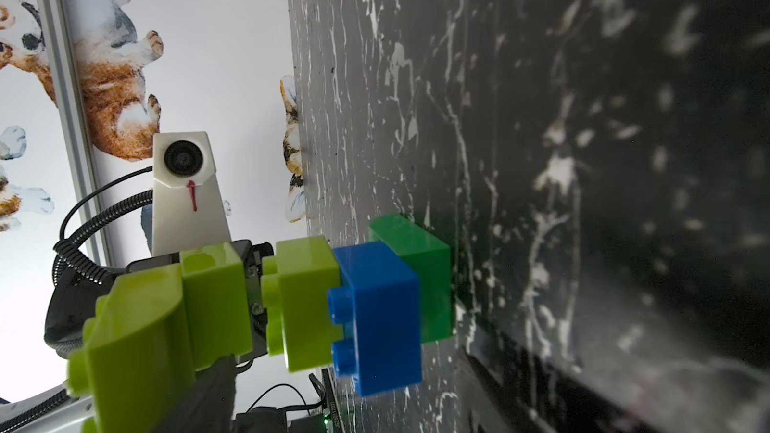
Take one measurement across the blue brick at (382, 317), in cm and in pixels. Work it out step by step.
Real size ≈ 2.5 cm
Endpoints: (333, 321), (420, 314)
Size in pixels = sqrt((420 - 333)^2 + (321 - 314)^2) = 87 px
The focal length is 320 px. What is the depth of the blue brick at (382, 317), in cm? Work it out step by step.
Distance from the camera = focal length * real size / size in pixels = 320 * 2.5 / 87 = 9.2 cm
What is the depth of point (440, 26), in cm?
10.1
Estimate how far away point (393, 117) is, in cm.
14.7
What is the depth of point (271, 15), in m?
0.654
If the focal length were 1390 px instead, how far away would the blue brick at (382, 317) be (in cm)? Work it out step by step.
Distance from the camera = focal length * real size / size in pixels = 1390 * 2.5 / 87 = 39.9 cm
